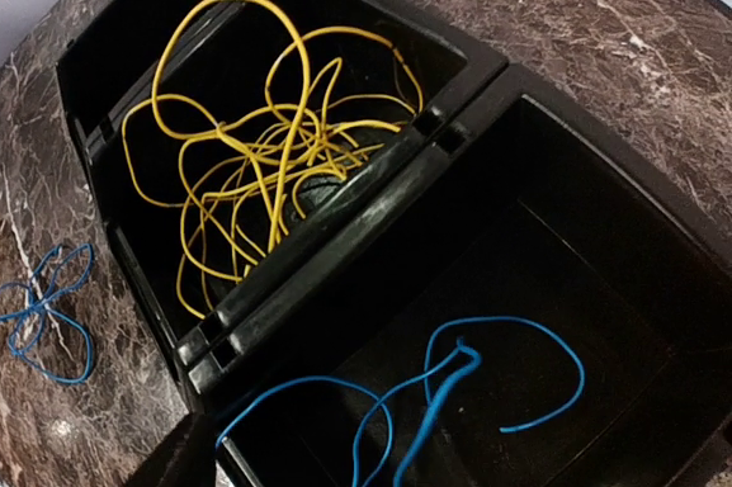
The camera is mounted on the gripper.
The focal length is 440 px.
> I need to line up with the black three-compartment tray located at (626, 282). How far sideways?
11.6 cm right
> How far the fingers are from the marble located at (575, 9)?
About 24.5 cm
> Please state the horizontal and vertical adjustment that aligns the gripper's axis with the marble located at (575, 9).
14.6 cm right / 10.7 cm up
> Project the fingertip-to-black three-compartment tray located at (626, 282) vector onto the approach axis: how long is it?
About 4.7 cm
